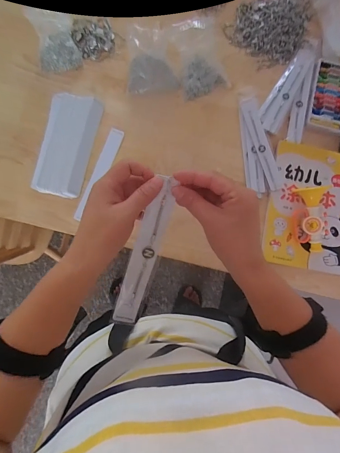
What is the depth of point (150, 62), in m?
0.582
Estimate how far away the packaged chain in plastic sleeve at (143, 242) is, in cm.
35.7
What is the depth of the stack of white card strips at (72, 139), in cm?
57.7
